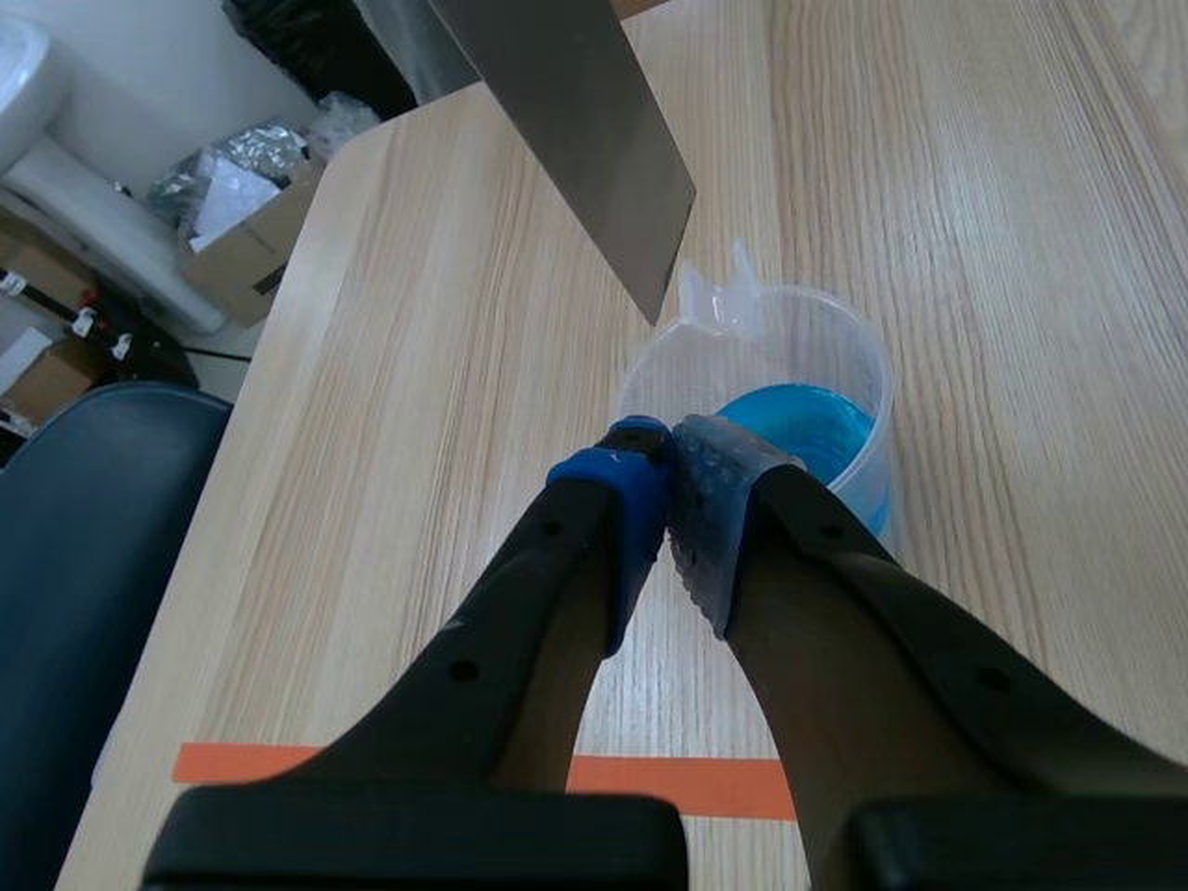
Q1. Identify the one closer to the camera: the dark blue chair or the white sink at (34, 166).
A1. the dark blue chair

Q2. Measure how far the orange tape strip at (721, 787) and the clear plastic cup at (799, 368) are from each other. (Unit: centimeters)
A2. about 15.9cm

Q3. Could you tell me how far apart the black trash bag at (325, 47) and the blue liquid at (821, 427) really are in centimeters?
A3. about 226.5cm

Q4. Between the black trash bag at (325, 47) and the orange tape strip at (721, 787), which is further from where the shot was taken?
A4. the black trash bag

